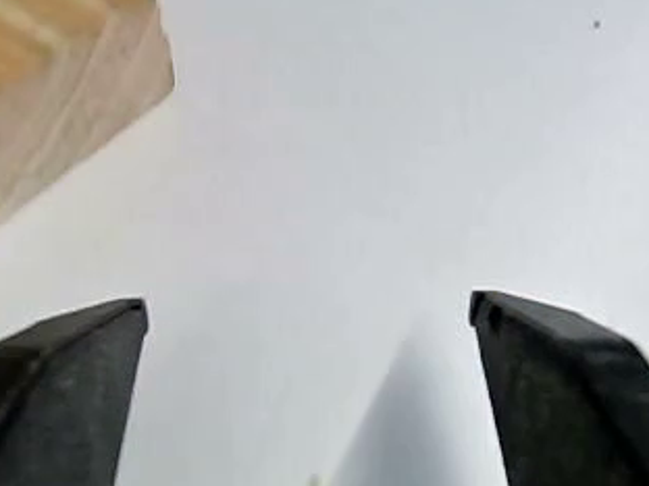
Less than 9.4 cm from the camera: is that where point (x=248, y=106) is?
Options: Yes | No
No
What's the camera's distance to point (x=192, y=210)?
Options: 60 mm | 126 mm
126 mm
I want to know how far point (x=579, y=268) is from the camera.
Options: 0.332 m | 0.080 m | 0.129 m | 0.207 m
0.129 m
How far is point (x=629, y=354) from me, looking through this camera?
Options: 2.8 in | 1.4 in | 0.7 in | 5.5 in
2.8 in
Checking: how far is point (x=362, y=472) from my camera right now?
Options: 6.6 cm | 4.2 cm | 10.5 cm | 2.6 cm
10.5 cm
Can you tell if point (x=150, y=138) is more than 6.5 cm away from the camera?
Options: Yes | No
Yes
